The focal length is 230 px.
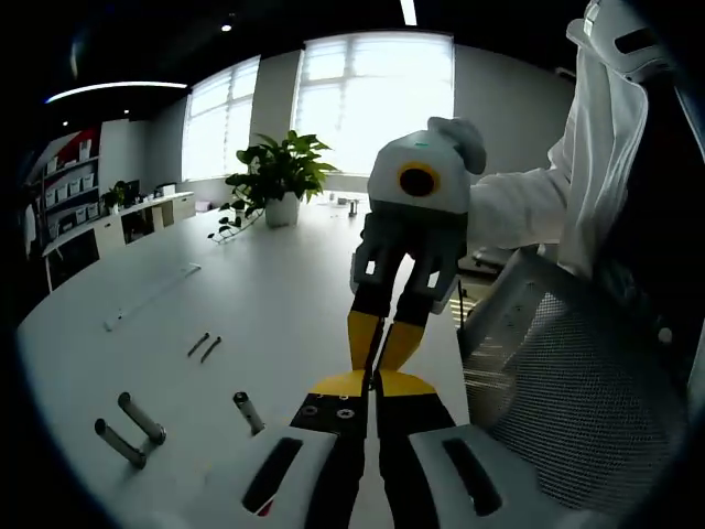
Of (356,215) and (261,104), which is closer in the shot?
(356,215)

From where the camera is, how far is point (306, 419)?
6.7cm

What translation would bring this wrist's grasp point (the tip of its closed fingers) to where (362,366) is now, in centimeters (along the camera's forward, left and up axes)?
(2.0, 0.6, -0.1)

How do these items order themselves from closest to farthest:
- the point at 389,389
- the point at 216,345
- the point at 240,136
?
the point at 389,389 → the point at 216,345 → the point at 240,136

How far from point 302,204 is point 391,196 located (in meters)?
1.20

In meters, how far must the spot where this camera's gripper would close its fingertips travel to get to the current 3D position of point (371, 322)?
0.04

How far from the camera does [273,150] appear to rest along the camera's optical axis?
717 mm

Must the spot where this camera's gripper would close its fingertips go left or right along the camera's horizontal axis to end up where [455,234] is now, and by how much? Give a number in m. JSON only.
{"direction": "right", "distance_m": 0.064}

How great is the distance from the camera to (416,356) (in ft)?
0.96

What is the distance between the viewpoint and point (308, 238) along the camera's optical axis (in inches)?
27.74

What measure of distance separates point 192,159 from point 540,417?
4532 millimetres

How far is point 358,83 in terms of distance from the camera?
6.466ft

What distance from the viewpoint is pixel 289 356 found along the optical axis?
0.27m

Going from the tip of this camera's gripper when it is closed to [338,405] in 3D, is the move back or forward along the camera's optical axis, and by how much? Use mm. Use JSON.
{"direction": "back", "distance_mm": 36}

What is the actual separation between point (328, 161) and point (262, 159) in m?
1.86

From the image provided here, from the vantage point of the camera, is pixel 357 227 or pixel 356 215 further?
pixel 356 215

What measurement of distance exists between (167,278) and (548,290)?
0.72 m

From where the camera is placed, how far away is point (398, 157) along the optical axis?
0.450 ft

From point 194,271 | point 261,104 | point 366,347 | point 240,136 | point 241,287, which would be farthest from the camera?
point 240,136

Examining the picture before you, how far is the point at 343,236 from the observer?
0.75 meters

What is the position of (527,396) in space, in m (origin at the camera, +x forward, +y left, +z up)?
(0.197, -0.188, -0.149)

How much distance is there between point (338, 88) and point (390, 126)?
773mm

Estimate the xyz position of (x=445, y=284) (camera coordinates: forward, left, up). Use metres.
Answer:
(0.155, -0.054, -0.011)

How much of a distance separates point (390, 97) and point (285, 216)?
2083 mm

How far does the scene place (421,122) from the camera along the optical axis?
6.684ft

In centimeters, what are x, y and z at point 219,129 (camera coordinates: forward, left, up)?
(250.6, 220.9, 208.8)

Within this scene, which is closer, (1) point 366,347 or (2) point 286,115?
(1) point 366,347
